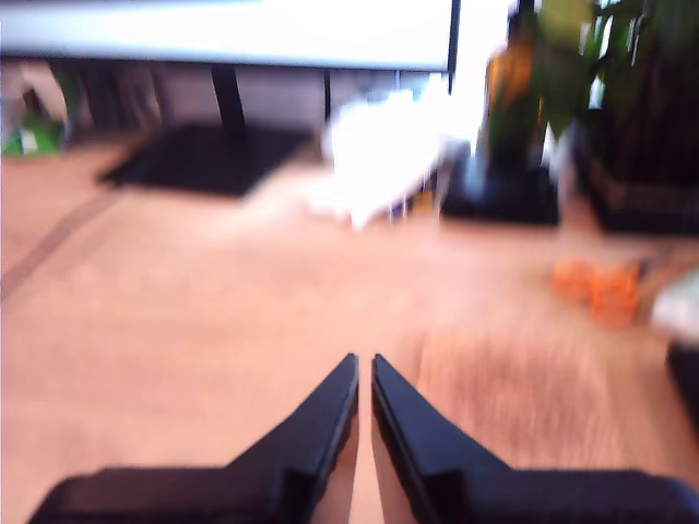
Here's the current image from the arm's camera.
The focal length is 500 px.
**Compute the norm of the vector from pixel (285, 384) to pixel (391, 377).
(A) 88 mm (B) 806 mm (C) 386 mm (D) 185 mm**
(D) 185 mm

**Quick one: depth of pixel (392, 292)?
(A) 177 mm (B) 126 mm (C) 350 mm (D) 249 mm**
(C) 350 mm

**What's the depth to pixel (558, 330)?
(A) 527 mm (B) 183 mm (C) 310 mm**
(C) 310 mm

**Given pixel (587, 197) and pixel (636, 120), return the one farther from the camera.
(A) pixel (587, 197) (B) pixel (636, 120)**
(A) pixel (587, 197)

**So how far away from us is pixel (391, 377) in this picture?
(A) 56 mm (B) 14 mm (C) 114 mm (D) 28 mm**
(C) 114 mm

